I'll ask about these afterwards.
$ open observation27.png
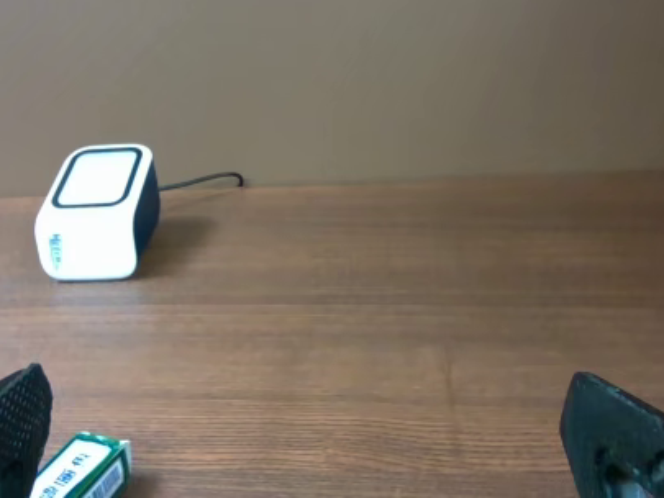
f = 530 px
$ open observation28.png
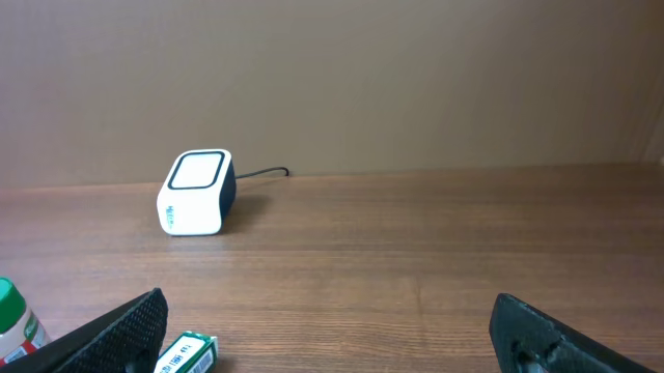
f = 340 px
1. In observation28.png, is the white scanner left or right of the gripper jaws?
Left
